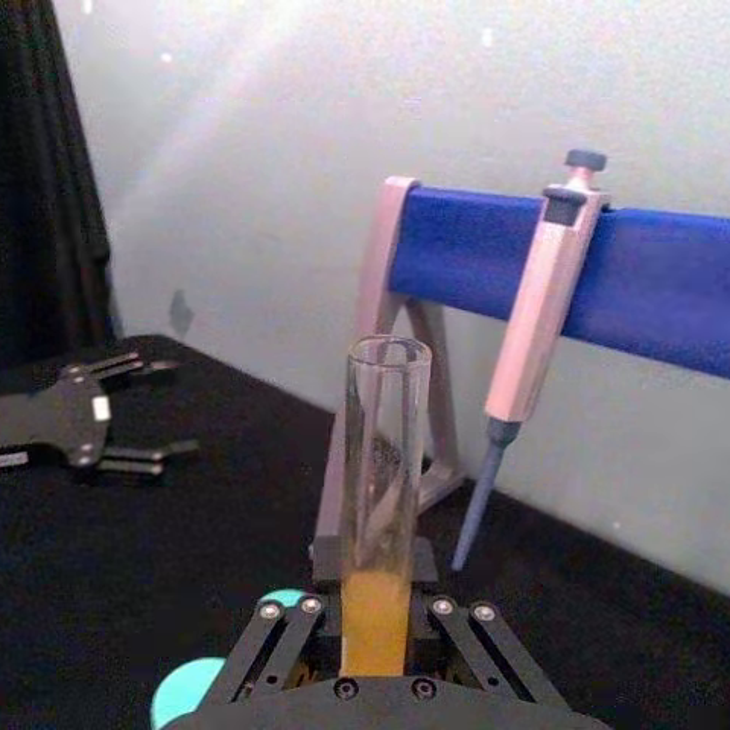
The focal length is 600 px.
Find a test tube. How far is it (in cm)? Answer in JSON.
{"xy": [387, 387], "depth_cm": 11.3}
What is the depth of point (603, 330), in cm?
29.6
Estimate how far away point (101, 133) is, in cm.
88.1
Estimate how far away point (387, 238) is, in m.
0.384
